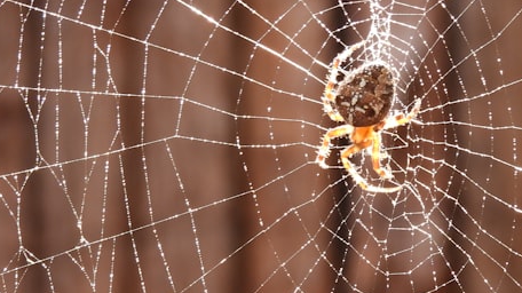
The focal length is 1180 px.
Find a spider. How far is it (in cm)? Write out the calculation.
Pixel: (362, 115)
Edge pixels: (357, 44), (366, 191)
Span in pixels = sqrt((366 - 357)**2 + (191 - 44)**2) = 147 px
True span ~ 2.3 cm
Distance from the camera = focal length * true span / span in pixels = 1180 * 2.3 / 147 = 18.5 cm
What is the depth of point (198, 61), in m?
0.168
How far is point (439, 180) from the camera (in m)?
0.168
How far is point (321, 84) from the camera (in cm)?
17.1
